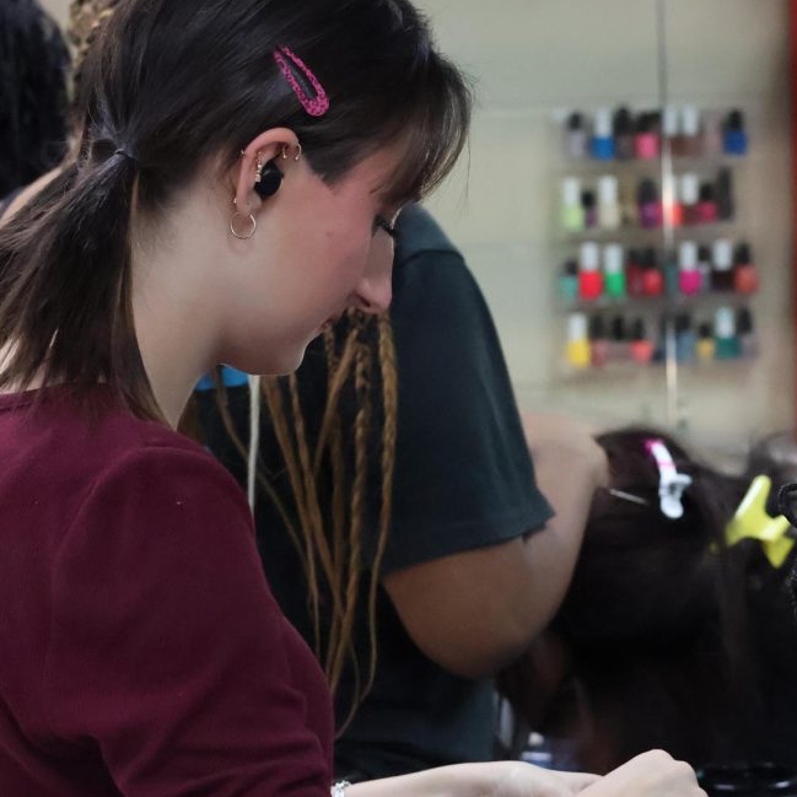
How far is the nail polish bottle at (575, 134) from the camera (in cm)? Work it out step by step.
Opposite edges: (575, 109), (579, 158)
True size ≈ 11.3 cm
Size in the image = √((579 − 575)² + (158 − 109)²) = 49 px
Focal length ≈ 1630 px
Distance = focal length × true size ÷ size in the image = 1630 × 11.3 ÷ 49 = 375.9 cm
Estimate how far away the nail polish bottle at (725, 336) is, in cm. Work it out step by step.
Opposite edges: (724, 306), (729, 359)
True size ≈ 12.9 cm
Size in the image = √((729 − 724)² + (359 − 306)²) = 53 px
Distance = focal length × true size ÷ size in the image = 1630 × 12.9 ÷ 53 = 396.7 cm
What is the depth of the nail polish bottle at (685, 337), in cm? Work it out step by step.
Opposite edges: (685, 311), (686, 362)
True size ≈ 12.3 cm
Size in the image = √((686 − 685)² + (362 − 311)²) = 51 px
Distance = focal length × true size ÷ size in the image = 1630 × 12.3 ÷ 51 = 393.1 cm
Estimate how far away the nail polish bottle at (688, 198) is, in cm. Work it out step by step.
Opposite edges: (689, 172), (687, 225)
True size ≈ 12.5 cm
Size in the image = √((689 − 687)² + (225 − 172)²) = 53 px
Distance = focal length × true size ÷ size in the image = 1630 × 12.5 ÷ 53 = 384.4 cm
